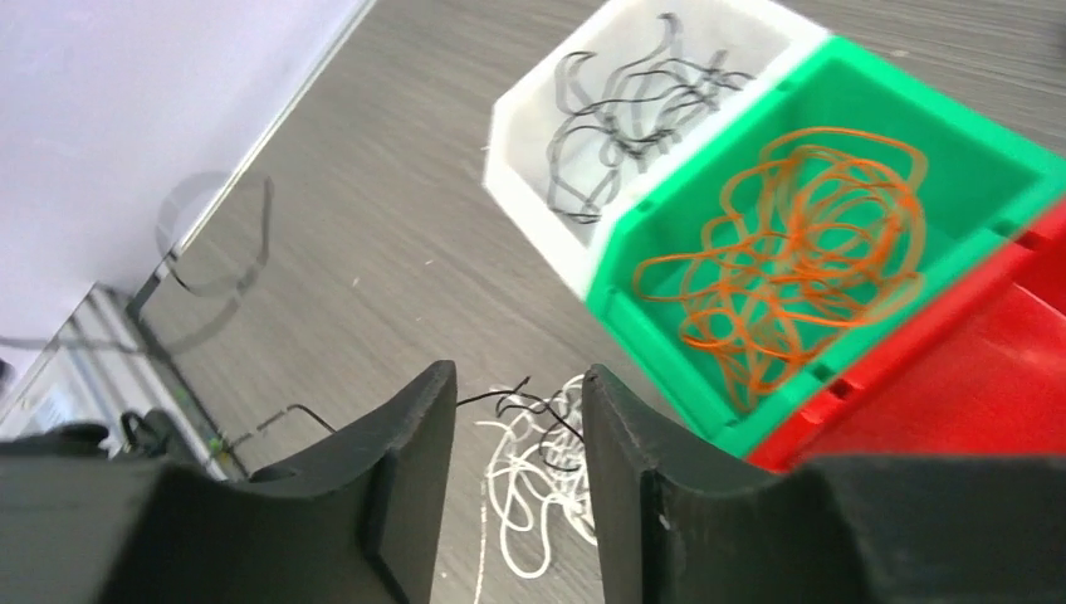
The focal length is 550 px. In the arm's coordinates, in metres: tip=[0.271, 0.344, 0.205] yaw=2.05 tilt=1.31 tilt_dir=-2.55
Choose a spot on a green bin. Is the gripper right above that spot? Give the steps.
Green bin: at (869, 76)
Going straight down, the gripper lands at: (647, 463)
Error right in the picture: about 0.133 m
Error up in the picture: about 0.155 m
Picture right, in the arm's axes = (cos(yaw), sin(yaw)) = (cos(2.05), sin(2.05)) = (-0.461, 0.887)
Picture up, in the arm's axes = (-sin(yaw), cos(yaw)) = (-0.887, -0.461)
Move = error right * picture right + error up * picture up = 0.133 * (-0.461, 0.887) + 0.155 * (-0.887, -0.461) = (-0.199, 0.047) m
Target = tip + move = (0.271, 0.344) + (-0.199, 0.047) = (0.072, 0.391) m
Distance to move = sqrt((-0.199)^2 + 0.047^2) = 0.204 m
Lined up (within 0.02 m)? 0.204 >= 0.02, so no
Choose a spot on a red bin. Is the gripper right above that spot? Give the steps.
Red bin: at (993, 379)
Going straight down, the gripper lands at: (647, 463)
Error right in the picture: about 0.168 m
Error up in the picture: about 0.029 m
Picture right, in the arm's axes = (cos(yaw), sin(yaw)) = (cos(2.05), sin(2.05)) = (-0.461, 0.887)
Picture up, in the arm's axes = (-sin(yaw), cos(yaw)) = (-0.887, -0.461)
Move = error right * picture right + error up * picture up = 0.168 * (-0.461, 0.887) + 0.029 * (-0.887, -0.461) = (-0.103, 0.136) m
Target = tip + move = (0.271, 0.344) + (-0.103, 0.136) = (0.168, 0.480) m
Distance to move = sqrt((-0.103)^2 + 0.136^2) = 0.171 m
Lined up (within 0.02 m)? 0.171 >= 0.02, so no
